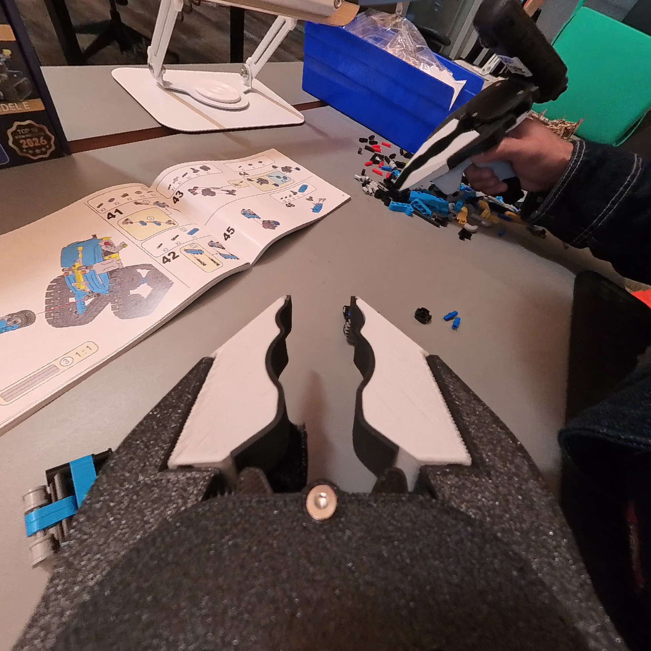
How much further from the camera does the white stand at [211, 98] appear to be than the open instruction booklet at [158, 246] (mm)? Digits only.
167
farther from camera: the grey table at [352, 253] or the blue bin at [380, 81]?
blue bin
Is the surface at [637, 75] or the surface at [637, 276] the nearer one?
surface at [637, 276]
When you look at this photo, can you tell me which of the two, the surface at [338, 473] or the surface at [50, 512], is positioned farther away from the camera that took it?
surface at [338, 473]
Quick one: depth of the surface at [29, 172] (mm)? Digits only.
232
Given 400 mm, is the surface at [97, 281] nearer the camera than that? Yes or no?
yes
